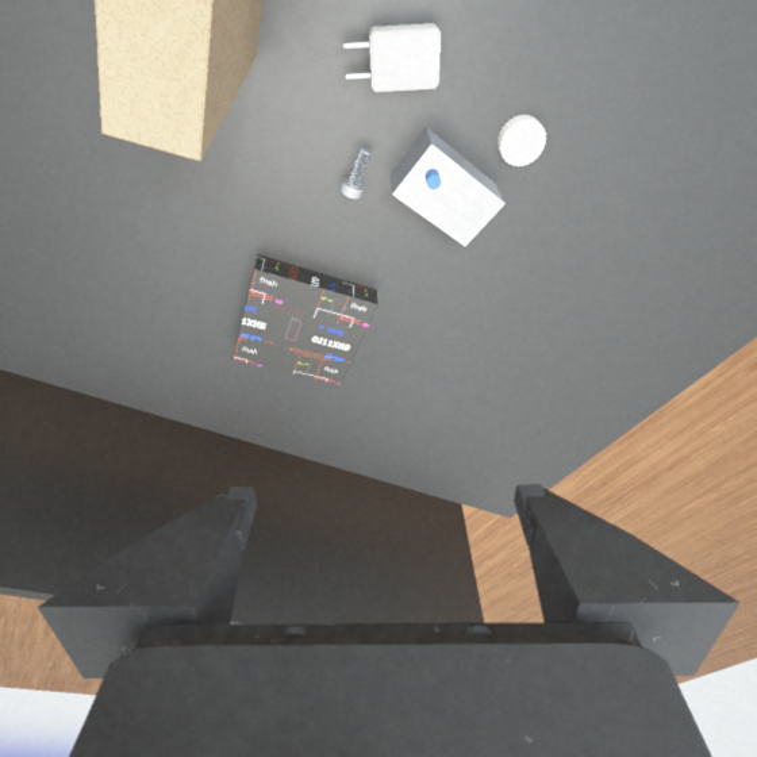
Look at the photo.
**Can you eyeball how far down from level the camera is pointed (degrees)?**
46

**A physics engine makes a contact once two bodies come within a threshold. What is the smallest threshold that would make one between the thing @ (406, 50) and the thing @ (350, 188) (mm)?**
45

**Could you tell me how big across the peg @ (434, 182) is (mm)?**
12

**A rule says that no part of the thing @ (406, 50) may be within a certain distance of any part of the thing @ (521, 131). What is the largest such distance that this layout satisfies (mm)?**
69

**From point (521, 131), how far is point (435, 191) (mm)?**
82

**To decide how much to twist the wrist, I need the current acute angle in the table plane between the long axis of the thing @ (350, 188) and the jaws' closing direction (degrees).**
67

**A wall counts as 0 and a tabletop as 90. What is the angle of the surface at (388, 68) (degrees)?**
90

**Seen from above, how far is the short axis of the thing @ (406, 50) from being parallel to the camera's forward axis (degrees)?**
2

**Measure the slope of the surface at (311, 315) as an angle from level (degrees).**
0

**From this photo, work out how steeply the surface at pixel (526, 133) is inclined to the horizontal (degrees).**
0

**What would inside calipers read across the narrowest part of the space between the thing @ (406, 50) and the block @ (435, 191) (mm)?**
32

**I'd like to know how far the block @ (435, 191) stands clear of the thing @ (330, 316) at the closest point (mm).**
100

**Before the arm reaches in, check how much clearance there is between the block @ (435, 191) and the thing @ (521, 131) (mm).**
21

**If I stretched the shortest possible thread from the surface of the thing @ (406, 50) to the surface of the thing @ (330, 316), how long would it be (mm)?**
170

